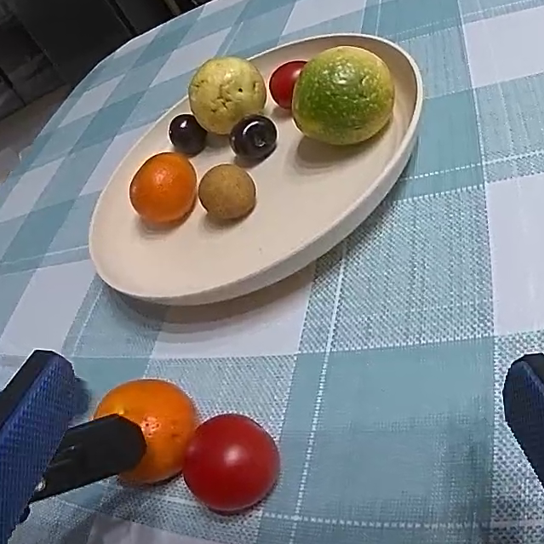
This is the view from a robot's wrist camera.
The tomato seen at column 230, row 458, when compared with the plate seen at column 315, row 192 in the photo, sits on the left.
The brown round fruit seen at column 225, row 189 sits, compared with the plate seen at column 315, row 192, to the left in the photo.
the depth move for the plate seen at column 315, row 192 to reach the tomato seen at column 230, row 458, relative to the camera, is closer
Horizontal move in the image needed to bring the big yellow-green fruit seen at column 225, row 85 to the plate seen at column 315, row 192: right.
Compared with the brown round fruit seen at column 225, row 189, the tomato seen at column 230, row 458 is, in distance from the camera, closer.
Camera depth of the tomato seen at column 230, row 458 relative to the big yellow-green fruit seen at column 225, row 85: closer.
